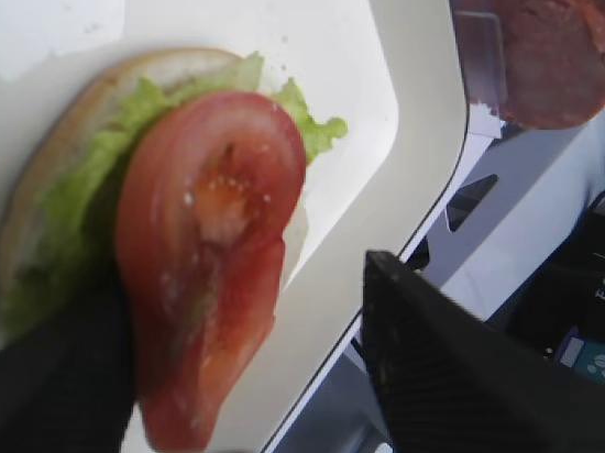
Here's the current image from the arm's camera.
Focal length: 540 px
To center the tomato slice located at (210, 258) on the gripper's axis, what sideways and vertical motion is required?
1.0 centimeters to the left, 1.2 centimeters up
